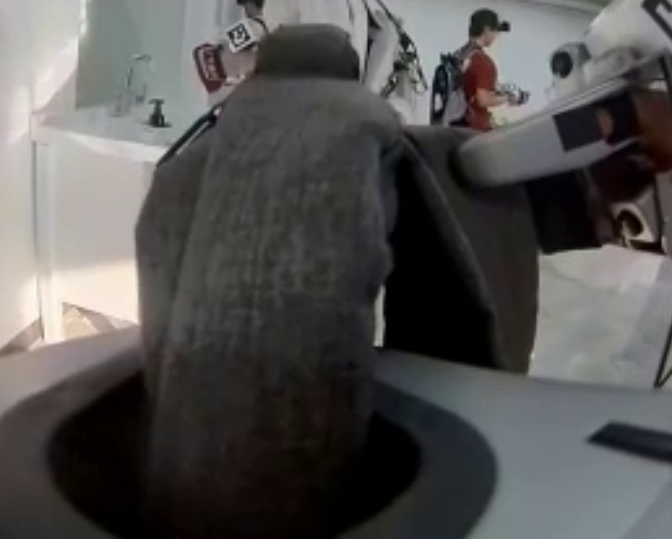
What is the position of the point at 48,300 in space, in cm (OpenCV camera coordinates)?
(-94.2, 17.2, 113.6)

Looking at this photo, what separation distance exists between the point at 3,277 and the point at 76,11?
90.7cm

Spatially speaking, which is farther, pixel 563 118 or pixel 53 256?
pixel 53 256

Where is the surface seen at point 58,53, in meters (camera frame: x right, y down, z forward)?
(-0.833, -0.627, 0.860)

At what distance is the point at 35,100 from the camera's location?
83.0 cm

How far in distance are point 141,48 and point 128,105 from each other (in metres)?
0.705

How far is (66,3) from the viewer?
2.647 ft

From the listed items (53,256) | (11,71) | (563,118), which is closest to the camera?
(563,118)

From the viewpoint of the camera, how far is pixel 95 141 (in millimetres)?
879

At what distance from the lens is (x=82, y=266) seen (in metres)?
1.089

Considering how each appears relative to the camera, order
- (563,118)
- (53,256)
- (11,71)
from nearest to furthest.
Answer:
(563,118) → (11,71) → (53,256)

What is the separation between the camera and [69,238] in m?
1.041

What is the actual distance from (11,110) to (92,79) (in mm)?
656

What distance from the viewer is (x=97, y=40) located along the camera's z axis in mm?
1212

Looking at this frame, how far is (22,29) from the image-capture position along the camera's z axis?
2.198 ft

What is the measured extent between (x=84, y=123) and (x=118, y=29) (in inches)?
31.36

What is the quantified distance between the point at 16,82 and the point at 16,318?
77.4 cm

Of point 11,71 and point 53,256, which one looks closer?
point 11,71

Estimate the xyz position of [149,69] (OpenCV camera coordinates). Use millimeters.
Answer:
(-679, -734, 1215)

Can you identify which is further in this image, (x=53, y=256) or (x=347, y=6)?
(x=53, y=256)

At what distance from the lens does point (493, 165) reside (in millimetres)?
194

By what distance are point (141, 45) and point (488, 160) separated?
2.100 m

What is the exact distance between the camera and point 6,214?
0.858 meters
